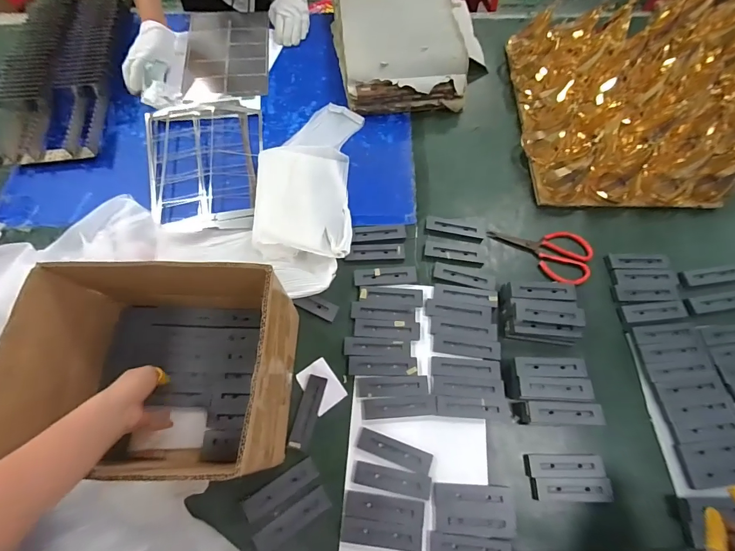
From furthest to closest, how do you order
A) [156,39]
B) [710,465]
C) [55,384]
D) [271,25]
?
[271,25] → [156,39] → [710,465] → [55,384]

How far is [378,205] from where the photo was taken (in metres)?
0.710

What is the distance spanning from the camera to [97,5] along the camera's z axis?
2.776ft

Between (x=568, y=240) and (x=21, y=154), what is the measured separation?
105.2cm

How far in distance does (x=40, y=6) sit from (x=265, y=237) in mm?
797

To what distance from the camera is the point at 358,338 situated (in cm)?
61.0

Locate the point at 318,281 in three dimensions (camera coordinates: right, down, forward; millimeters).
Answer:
(-84, 11, 625)

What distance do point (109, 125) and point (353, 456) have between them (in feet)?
2.667

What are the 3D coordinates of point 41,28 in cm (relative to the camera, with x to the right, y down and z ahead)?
(-69.9, -52.9, 79.0)

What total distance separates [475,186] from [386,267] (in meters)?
0.257

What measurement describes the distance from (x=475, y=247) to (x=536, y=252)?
0.111 m

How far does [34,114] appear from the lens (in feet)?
2.498

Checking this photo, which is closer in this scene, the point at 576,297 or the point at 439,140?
the point at 576,297

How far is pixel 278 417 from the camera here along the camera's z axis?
0.494 m

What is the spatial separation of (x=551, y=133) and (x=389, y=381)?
1.876ft

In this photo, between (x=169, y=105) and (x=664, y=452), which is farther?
(x=169, y=105)

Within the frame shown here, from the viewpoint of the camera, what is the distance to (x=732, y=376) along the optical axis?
57.1cm

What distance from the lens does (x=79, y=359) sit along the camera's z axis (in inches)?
20.47

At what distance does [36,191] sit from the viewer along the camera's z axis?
0.709 m

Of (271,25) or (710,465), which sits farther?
(271,25)

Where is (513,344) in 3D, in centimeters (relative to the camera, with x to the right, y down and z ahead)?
(24.1, 11.4, 60.9)

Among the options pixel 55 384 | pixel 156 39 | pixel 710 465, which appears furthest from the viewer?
pixel 156 39

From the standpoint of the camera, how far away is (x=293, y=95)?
2.697ft
